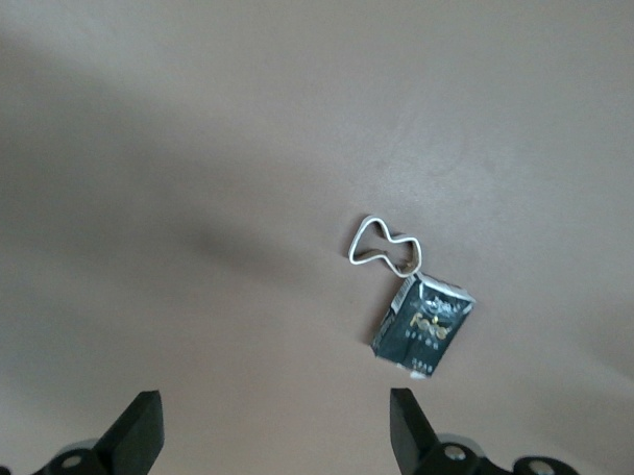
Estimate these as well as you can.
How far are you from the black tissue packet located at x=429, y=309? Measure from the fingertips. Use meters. 0.178 meters from the fingertips.
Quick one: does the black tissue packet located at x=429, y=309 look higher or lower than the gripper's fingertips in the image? In the image, the black tissue packet located at x=429, y=309 appears higher than the gripper's fingertips.
